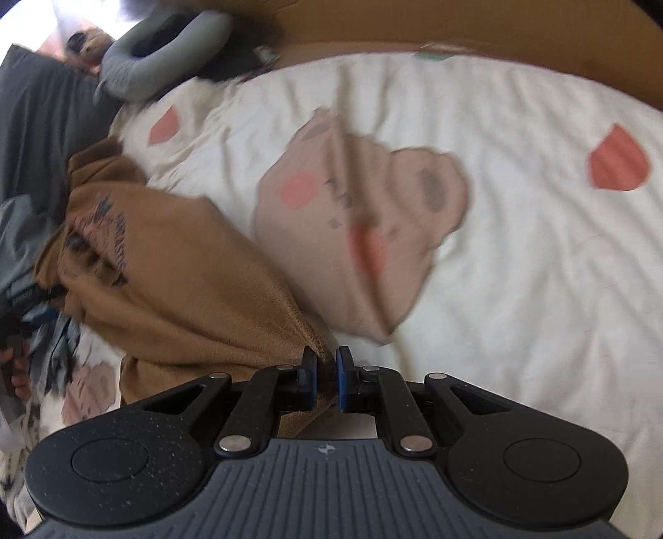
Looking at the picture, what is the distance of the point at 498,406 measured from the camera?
0.222 ft

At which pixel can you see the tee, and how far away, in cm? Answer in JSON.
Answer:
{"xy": [195, 290], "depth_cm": 18.7}

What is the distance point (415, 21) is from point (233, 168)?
0.998ft

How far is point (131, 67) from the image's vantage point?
37.7 centimetres

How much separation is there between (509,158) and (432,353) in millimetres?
154

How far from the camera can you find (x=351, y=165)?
9.70 inches

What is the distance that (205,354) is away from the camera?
0.567 ft

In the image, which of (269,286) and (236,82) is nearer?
(269,286)

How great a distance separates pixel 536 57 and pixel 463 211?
230mm

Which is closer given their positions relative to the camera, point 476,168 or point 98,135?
point 476,168

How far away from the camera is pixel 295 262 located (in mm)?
238

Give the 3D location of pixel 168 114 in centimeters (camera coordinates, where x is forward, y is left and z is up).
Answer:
(39.8, 26.3, 26.7)

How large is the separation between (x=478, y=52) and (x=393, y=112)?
0.159 metres

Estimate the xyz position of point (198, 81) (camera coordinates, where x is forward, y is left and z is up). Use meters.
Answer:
(0.395, 0.215, 0.322)

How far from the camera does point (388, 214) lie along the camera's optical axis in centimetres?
21.9

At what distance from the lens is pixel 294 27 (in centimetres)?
42.1

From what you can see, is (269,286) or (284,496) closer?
(284,496)

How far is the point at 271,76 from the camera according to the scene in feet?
1.218
